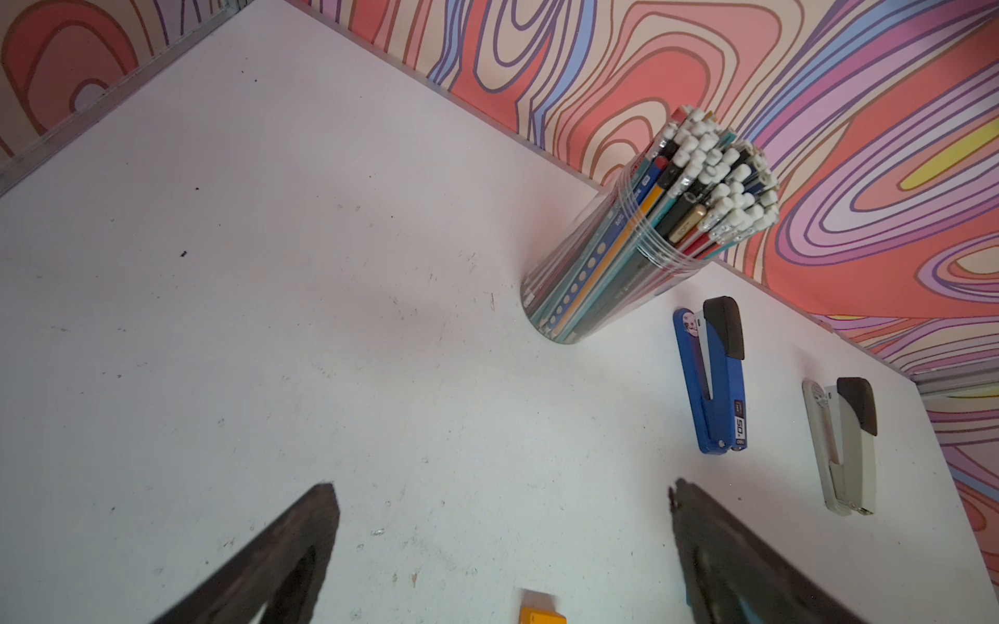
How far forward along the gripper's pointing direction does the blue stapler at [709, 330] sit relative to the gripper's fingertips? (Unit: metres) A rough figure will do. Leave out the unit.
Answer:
0.26
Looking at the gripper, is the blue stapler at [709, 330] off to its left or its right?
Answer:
right
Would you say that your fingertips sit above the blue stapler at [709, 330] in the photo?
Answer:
no
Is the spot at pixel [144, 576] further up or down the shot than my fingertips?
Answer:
down
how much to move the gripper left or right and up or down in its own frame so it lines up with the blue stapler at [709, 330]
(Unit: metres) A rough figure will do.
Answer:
0.22 to the right, 0.10 down
